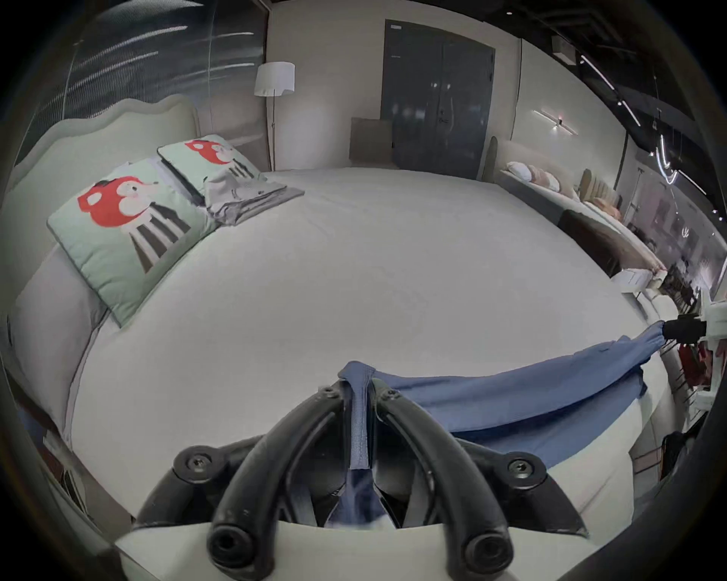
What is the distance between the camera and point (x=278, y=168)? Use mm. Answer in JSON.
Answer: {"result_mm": 2258}
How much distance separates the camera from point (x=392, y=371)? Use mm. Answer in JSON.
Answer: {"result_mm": 255}
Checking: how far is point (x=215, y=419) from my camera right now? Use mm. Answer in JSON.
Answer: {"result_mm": 186}
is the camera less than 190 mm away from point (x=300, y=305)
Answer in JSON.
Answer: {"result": false}
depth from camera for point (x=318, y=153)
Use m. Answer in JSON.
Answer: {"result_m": 2.215}
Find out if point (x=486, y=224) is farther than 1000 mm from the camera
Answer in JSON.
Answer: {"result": false}
